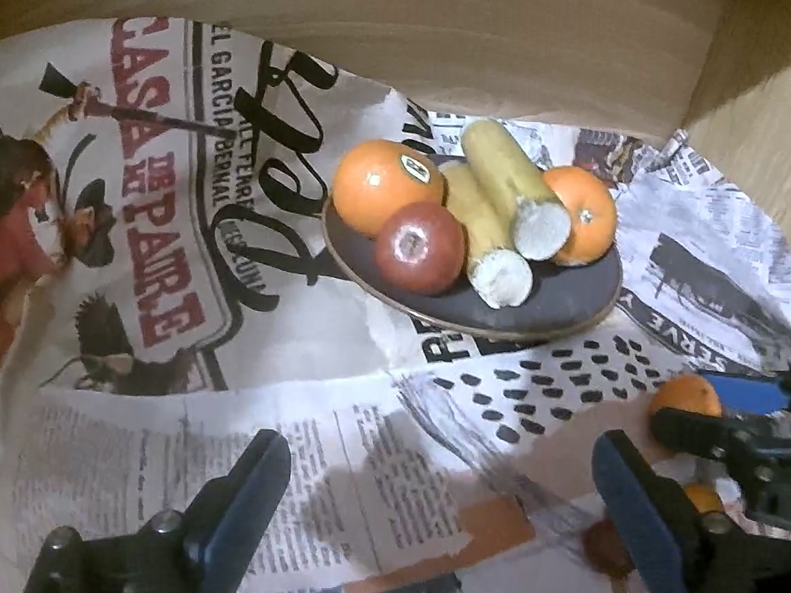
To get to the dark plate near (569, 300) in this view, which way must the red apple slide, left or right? right
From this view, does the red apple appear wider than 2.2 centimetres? yes
